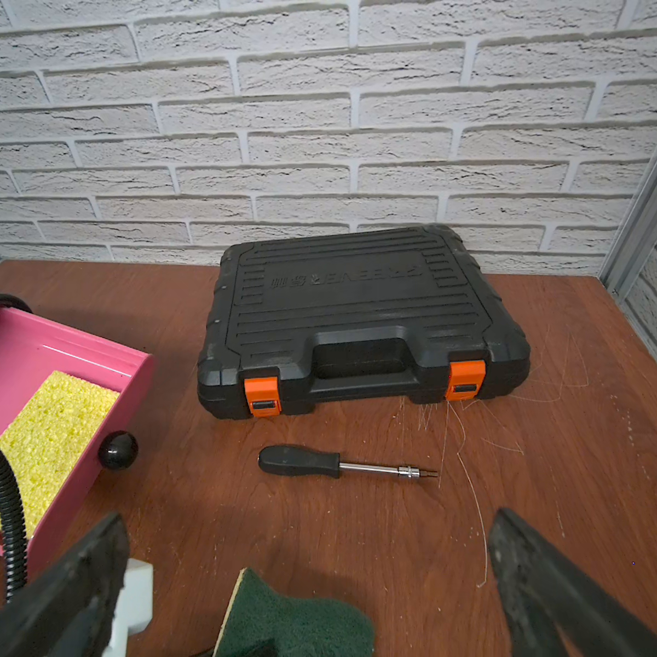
The black tool case at (x=355, y=316) width (m)? Format: JSON
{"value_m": 0.35}

Tell me the distance between the camera and the black tool case at (x=355, y=316). (in m) Format: JSON
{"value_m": 0.44}

Say the depth of the dark tool handle at (x=282, y=459). (in m) Format: JSON
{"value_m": 0.38}

